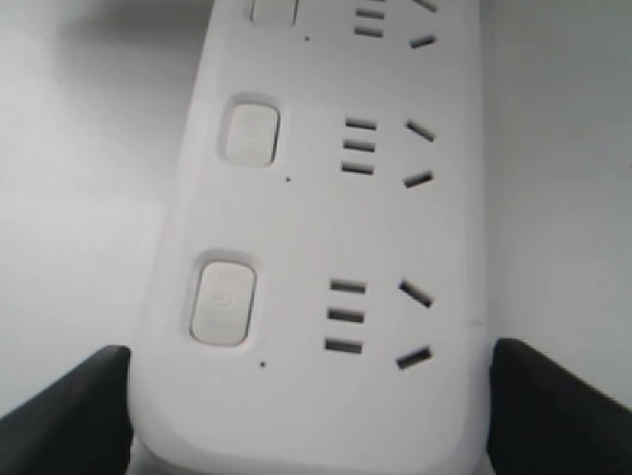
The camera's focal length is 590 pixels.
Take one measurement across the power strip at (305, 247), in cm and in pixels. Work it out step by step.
True span ≈ 6.9 cm
Edges: (160, 247), (483, 247)
Apparent span = 483 - 160 = 323 px
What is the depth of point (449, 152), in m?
0.139
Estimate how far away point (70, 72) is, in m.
0.174
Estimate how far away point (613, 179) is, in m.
0.176
